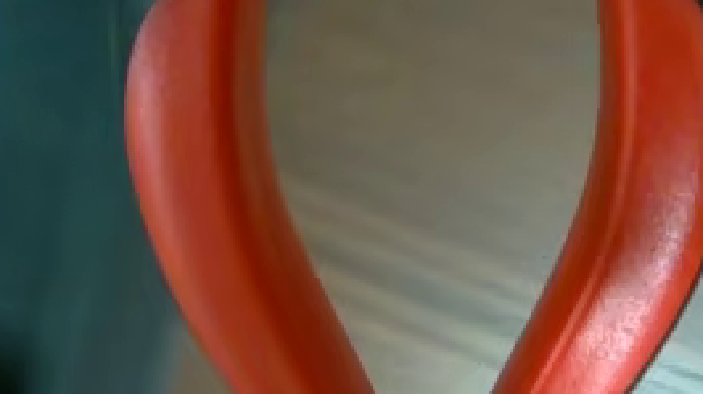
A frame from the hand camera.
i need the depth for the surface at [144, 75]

about 71 mm

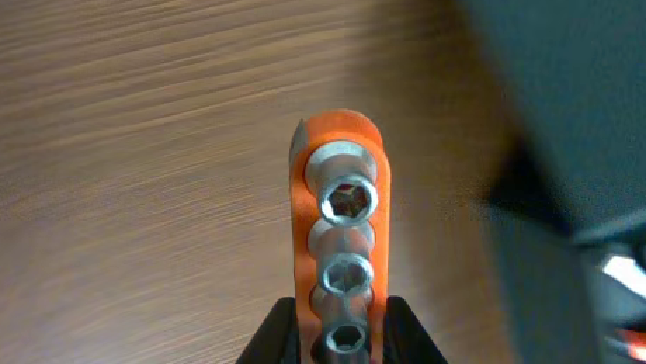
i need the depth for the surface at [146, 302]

about 228 mm

